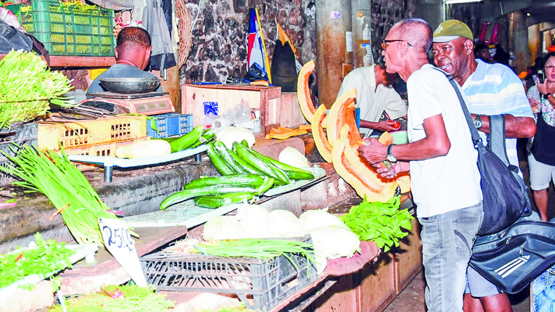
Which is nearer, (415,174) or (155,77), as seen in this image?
(415,174)

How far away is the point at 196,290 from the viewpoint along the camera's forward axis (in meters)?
2.46

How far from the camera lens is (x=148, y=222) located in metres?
2.85

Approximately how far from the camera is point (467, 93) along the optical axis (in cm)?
398

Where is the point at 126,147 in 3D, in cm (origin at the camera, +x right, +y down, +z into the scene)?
(-88, -5, 335)

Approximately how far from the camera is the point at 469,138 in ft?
11.0

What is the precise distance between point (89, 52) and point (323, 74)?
202 inches

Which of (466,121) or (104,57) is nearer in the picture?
(466,121)

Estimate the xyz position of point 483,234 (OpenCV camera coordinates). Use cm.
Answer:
(130, 50, 361)

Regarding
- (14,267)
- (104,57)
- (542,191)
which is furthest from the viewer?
(542,191)

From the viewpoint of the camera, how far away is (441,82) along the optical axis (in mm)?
3174

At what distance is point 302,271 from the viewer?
8.81 ft

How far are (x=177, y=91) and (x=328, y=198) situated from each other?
2855mm

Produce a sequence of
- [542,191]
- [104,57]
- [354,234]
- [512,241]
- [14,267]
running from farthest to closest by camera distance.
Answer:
[542,191]
[104,57]
[512,241]
[354,234]
[14,267]

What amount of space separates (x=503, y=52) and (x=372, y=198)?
12640mm

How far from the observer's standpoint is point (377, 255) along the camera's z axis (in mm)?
3330

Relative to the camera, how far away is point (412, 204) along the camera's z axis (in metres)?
4.52

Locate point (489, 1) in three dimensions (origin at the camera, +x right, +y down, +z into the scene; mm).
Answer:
(7473, -5458, 20094)

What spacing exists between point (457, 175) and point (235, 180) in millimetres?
1301

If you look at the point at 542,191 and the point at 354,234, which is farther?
the point at 542,191

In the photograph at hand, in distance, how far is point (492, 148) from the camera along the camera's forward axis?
146 inches

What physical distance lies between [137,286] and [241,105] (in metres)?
2.88

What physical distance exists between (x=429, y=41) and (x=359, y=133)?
1.96 m
